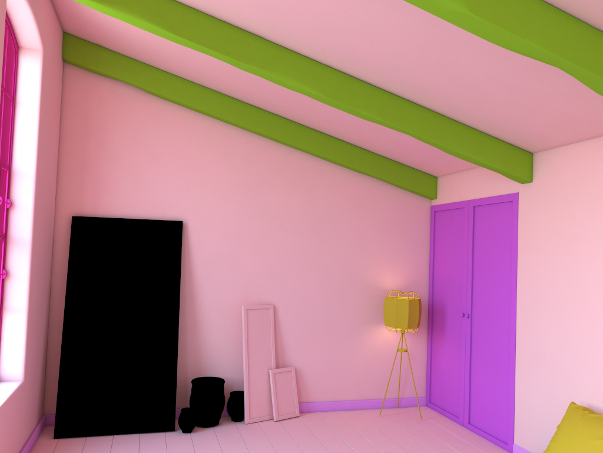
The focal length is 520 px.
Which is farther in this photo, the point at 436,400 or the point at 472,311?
the point at 436,400

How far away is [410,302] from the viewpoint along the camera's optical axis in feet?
20.1

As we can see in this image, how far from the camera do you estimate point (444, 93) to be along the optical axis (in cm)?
435

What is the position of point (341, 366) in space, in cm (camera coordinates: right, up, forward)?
(49, -164, 640)

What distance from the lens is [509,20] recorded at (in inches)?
111

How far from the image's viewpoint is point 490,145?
4911 millimetres

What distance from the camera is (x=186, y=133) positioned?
5961mm

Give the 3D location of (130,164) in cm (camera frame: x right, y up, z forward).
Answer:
(-189, 75, 578)

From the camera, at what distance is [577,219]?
177 inches

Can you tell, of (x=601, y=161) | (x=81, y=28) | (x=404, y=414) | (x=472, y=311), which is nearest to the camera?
(x=601, y=161)

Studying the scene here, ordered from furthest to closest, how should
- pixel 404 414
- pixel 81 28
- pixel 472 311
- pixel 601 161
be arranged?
pixel 404 414 → pixel 472 311 → pixel 81 28 → pixel 601 161

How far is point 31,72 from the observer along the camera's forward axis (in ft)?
15.0

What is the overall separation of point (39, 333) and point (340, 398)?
3456mm

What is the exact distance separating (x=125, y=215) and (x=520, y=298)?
13.8ft

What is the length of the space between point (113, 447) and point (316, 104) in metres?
3.90

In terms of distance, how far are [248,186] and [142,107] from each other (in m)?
1.46

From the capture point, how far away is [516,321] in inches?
203

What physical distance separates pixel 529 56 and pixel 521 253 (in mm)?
2611

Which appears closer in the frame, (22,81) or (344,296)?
(22,81)

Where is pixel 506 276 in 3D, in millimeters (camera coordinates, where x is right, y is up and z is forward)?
(2101, -455, 5362)

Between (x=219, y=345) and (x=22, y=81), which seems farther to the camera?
(x=219, y=345)

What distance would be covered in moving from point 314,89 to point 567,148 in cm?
231

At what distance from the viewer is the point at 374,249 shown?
6577 mm
